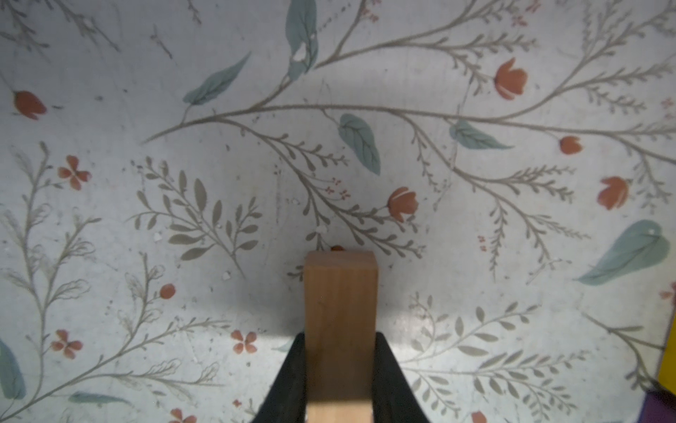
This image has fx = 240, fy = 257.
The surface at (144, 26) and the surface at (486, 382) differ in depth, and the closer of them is the surface at (144, 26).
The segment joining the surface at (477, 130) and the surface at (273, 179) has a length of 7.6 centimeters.
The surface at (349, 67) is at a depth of 8.1 centimeters.
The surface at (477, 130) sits 8.4 centimeters from the camera.
